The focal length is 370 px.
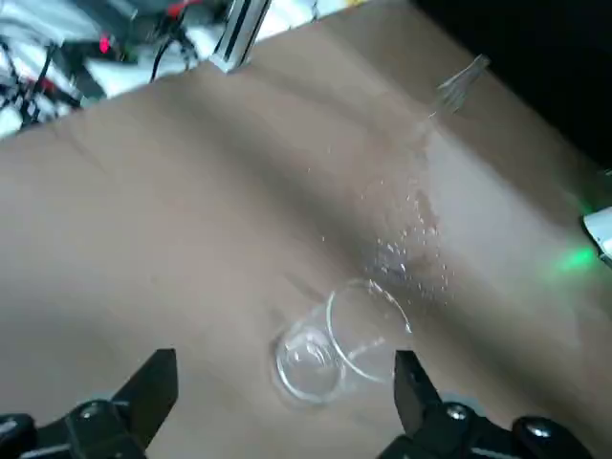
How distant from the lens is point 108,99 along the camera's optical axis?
1.572 feet

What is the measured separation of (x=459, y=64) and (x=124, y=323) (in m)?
1.431

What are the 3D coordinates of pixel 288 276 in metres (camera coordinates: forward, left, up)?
(0.469, 0.024, -0.053)

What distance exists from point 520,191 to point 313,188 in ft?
2.267

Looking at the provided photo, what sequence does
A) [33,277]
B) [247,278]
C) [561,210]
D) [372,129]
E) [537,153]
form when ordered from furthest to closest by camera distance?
[537,153] → [561,210] → [372,129] → [247,278] → [33,277]

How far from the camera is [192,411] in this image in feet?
1.111

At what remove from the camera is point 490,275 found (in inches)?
27.23

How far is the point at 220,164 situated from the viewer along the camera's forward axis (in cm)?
51.5

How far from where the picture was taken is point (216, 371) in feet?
1.206

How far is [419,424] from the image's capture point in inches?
4.07

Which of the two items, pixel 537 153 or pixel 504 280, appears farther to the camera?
pixel 537 153

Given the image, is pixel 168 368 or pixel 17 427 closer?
pixel 17 427

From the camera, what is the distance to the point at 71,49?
49.4 centimetres

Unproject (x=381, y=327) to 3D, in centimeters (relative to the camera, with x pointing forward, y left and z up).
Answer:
(49.9, -9.9, -12.5)

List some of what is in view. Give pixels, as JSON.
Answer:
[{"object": "beaker", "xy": [335, 342]}]

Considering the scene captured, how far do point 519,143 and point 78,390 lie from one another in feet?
4.317

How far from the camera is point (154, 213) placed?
0.426 meters

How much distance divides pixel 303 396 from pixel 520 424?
334mm
